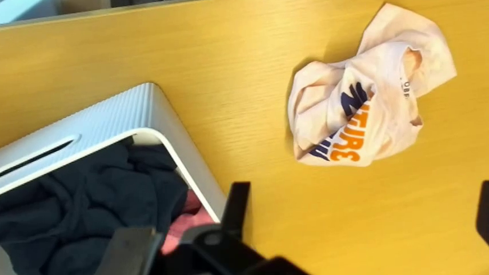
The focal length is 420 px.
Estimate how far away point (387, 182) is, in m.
0.71
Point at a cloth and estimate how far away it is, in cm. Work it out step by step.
Location: (355, 120)
Endpoints: (294, 154), (444, 39)
Size in pixels = √((444 − 294)² + (154 − 39)²) = 189 px
Real size ≈ 27.1 cm
Depth = focal length × real size / size in pixels = 420 × 27.1 / 189 = 60.2 cm
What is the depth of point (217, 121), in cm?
58.3
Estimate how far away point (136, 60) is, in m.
0.52
